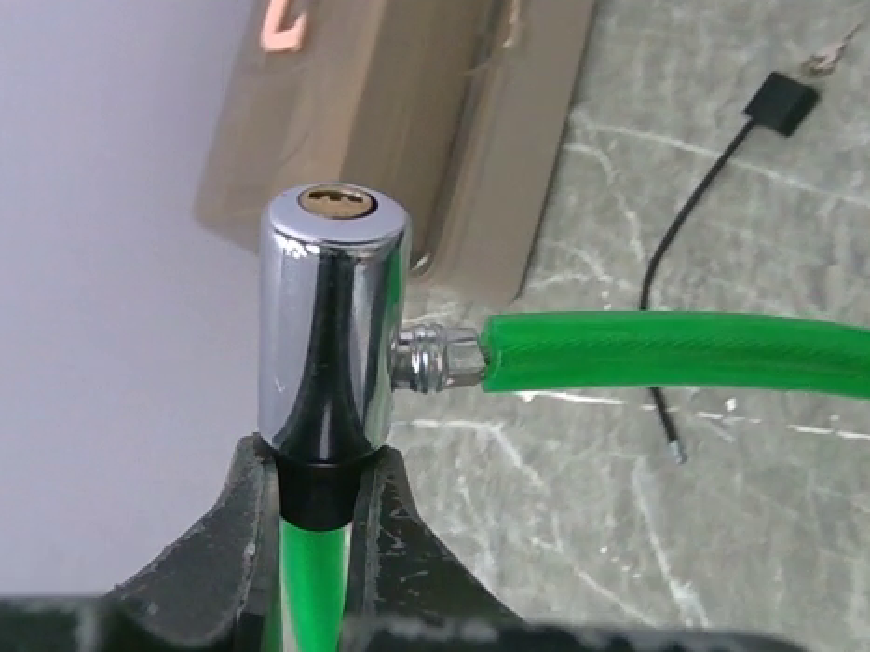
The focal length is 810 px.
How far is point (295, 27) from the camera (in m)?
0.603
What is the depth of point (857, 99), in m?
0.485
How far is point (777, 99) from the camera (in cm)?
50.6
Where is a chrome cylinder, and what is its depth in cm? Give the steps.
Location: (336, 224)
Opposite edges: (262, 324), (398, 326)
Apparent size = √((398 − 262)² + (326 − 324)²) = 136 px
Actual size ≈ 2.0 cm
Depth = focal length × actual size / apparent size = 810 × 2.0 / 136 = 11.9 cm
